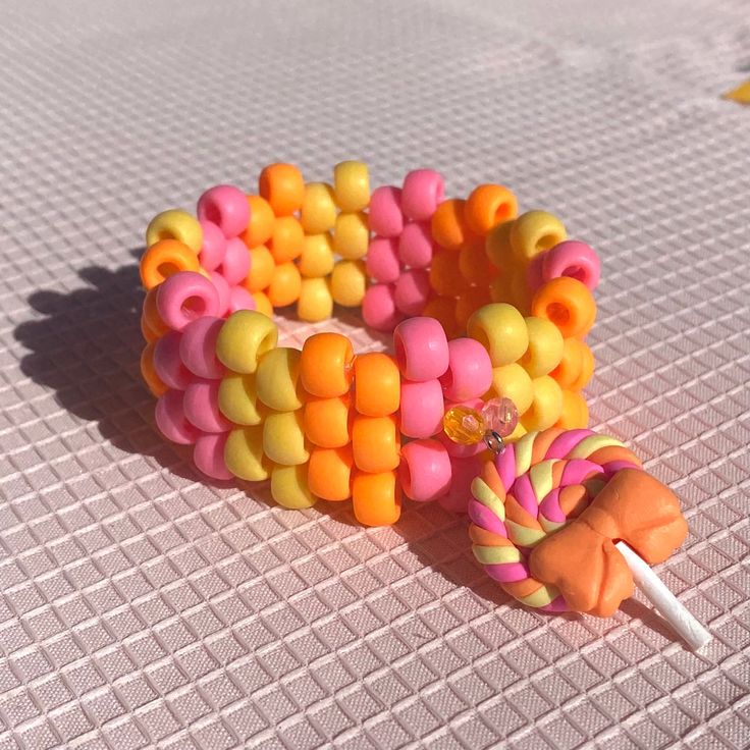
(1) How far does the camera sit from the white lollipop stick seen at <664, 600> in cm?
Solution: 23.0 cm
(2) Longest visible extent of the white lollipop stick seen at <664, 600> in cm?
Solution: 1.8 cm
(3) How far does the neon pink bead seen at <421, 349> lie from the point of view of this shot in cm?
Solution: 23.7 cm
(4) Measure the polymer clay lollipop charm seen at <577, 526> for me, longest side. (in cm)
Solution: 3.7 cm
(5) The white lollipop stick seen at <664, 600> — how wide is it in reality in cm?
Solution: 0.3 cm
